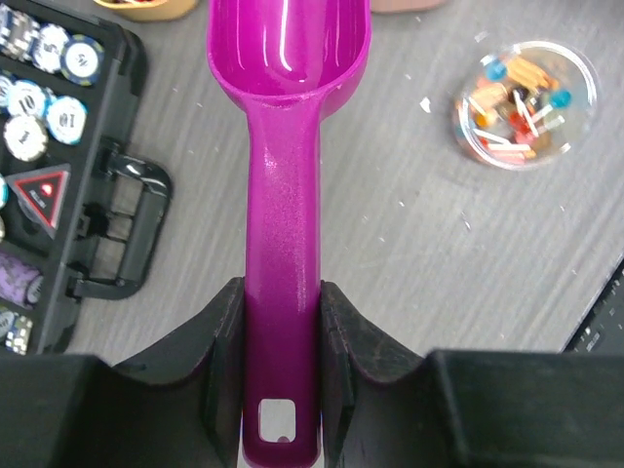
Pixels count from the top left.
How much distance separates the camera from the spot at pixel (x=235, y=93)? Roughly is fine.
Around 13 centimeters
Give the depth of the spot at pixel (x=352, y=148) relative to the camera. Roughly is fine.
Around 37 centimeters
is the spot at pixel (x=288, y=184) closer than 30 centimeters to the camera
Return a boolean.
True
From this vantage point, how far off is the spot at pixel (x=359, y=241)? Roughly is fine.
Around 38 centimeters
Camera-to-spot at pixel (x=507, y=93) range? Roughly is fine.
Around 33 centimeters
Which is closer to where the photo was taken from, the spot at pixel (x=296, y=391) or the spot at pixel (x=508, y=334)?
The spot at pixel (x=296, y=391)
